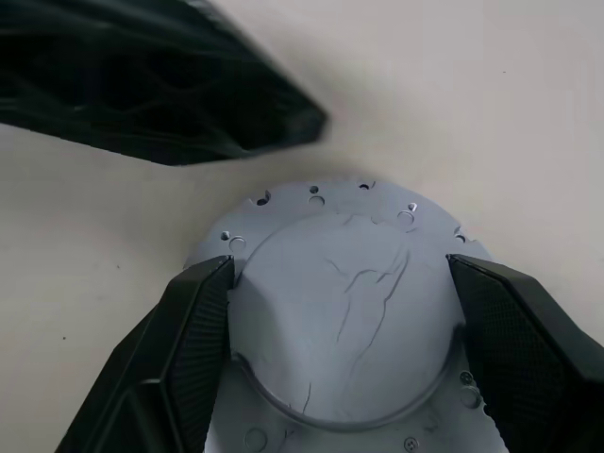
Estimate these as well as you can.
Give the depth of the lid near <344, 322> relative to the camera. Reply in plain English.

The depth of the lid near <344, 322> is 8.7 centimetres.

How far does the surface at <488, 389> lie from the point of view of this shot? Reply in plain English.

Looking through the camera, the surface at <488, 389> is about 7.6 centimetres away.

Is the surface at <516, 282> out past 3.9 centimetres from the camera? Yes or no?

Yes

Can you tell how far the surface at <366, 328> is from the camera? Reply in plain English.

The z-distance from the camera to the surface at <366, 328> is 8.6 centimetres.

